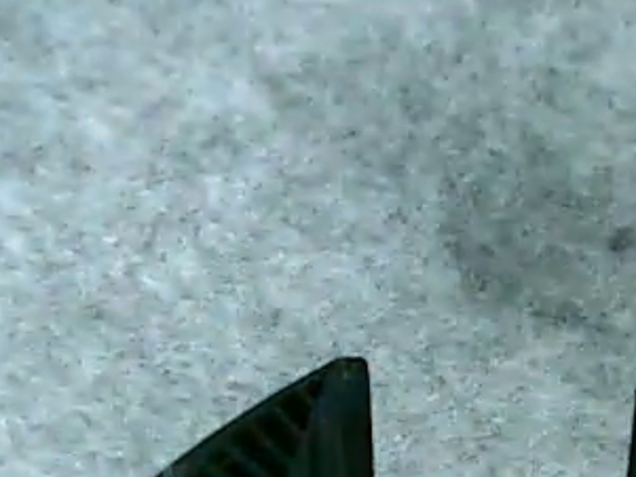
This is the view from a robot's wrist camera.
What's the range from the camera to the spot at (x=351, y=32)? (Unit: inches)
4.8 inches

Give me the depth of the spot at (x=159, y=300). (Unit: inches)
5.9 inches

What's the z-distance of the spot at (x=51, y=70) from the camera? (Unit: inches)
5.1 inches

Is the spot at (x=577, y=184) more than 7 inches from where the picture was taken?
No

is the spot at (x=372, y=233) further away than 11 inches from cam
No

